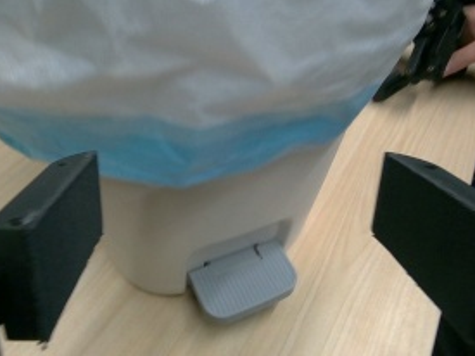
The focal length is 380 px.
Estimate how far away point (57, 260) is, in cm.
7.4
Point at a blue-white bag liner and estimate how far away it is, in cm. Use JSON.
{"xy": [190, 57], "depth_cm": 10.6}
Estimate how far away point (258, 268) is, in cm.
25.5
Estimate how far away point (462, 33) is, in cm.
41.8
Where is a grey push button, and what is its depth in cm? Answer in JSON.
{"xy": [244, 280], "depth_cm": 24.9}
